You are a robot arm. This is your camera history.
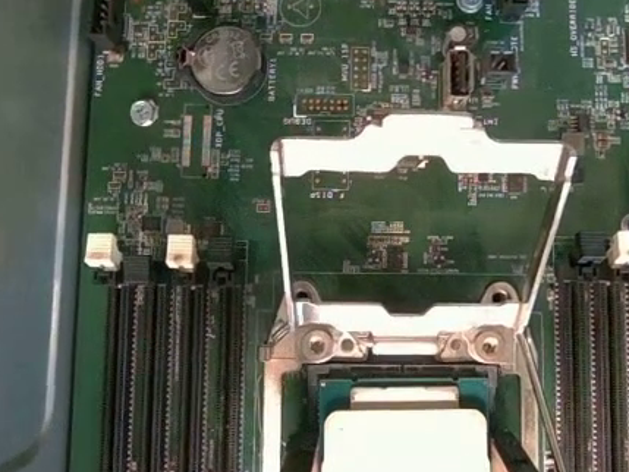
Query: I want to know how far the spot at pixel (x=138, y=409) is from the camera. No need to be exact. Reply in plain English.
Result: About 16 centimeters from the camera.
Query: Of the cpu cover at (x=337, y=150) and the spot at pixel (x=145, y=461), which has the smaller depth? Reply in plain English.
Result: That's the cpu cover at (x=337, y=150).
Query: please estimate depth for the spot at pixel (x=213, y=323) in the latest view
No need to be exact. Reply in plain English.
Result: 16 centimeters from the camera.
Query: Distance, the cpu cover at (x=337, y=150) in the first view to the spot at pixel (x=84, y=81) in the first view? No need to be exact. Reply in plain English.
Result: My estimate is 9 centimeters.
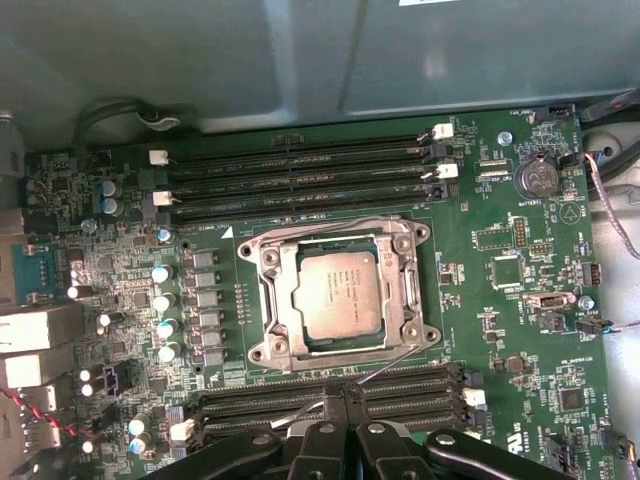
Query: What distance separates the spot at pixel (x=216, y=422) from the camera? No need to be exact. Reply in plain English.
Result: Its depth is about 20 centimeters.
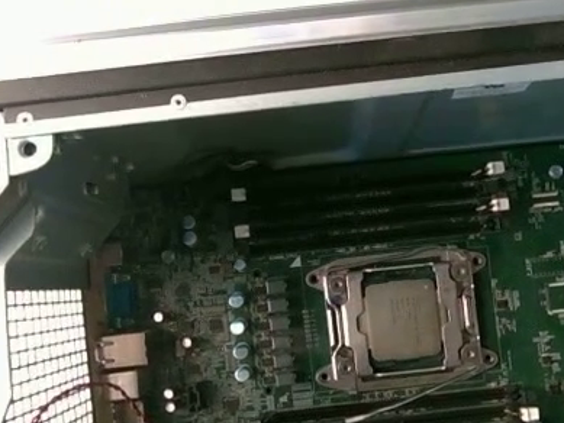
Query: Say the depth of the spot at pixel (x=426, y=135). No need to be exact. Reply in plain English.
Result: I'd estimate 29 centimeters.
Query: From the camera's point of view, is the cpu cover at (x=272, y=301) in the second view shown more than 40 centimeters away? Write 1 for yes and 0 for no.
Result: 0
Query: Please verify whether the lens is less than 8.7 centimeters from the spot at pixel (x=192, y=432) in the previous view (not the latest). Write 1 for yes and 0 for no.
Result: 0
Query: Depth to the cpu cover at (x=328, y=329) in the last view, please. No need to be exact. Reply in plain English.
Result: 32 centimeters, roughly.
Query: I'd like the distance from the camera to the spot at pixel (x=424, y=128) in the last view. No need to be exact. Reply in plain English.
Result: 28 centimeters from the camera.
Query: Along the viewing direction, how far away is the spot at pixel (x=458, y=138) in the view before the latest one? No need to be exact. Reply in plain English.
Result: About 22 centimeters from the camera.
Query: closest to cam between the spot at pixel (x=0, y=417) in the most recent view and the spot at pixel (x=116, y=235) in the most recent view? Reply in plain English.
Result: The spot at pixel (x=0, y=417) in the most recent view sits closer.
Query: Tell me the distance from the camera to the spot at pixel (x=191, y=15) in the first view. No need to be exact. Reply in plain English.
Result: It's 17 centimeters away.
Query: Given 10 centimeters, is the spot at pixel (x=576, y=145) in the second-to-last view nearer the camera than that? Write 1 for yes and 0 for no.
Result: 0
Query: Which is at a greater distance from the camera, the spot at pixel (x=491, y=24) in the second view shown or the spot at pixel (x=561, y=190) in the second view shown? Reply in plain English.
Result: The spot at pixel (x=561, y=190) in the second view shown is deeper.
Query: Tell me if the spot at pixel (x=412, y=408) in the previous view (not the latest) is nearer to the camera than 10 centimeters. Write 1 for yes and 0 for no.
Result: 0
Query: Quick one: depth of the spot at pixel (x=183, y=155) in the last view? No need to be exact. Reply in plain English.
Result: Somewhere near 29 centimeters.
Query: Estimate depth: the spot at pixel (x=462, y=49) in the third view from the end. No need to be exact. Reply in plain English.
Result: I'd estimate 15 centimeters.
